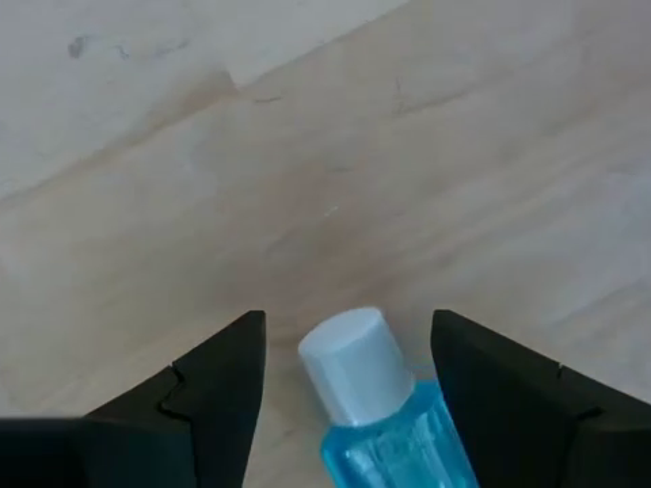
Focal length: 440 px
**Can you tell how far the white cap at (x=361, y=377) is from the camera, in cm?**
It's roughly 10.6 cm from the lens.

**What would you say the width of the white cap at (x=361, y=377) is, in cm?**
Just about 2.3 cm.

